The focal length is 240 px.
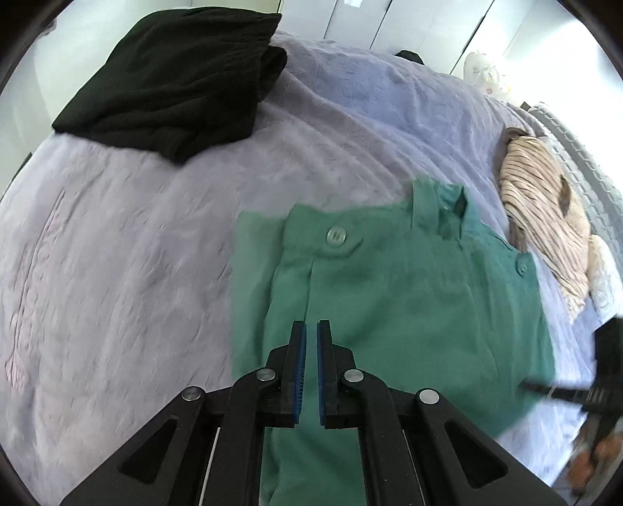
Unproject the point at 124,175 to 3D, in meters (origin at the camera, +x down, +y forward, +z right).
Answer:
(-0.118, 0.235, -0.243)

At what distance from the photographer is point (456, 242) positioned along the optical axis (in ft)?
0.92

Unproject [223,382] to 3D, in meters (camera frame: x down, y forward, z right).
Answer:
(0.096, 0.170, -0.069)

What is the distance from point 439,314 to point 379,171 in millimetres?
226

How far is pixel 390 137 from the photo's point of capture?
0.41 meters

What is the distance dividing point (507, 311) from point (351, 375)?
291 mm

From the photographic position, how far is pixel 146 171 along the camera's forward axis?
245 mm

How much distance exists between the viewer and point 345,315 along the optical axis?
7.91 inches

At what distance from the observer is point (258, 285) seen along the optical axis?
20.0 cm

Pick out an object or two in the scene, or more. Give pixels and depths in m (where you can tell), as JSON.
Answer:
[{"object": "folded black garment", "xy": [171, 82], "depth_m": 0.244}, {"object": "beige striped garment", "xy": [545, 218]}, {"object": "lilac bedspread", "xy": [117, 253], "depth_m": 0.191}]

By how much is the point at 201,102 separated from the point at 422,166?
1.235ft

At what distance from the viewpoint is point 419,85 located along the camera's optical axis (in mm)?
433

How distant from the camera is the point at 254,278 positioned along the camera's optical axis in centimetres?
20.1

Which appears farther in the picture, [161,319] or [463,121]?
[463,121]

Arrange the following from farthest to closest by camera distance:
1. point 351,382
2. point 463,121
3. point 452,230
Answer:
1. point 463,121
2. point 452,230
3. point 351,382

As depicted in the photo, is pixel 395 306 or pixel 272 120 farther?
pixel 272 120

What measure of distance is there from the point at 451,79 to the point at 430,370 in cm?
75.2

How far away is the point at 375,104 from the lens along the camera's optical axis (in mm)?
451
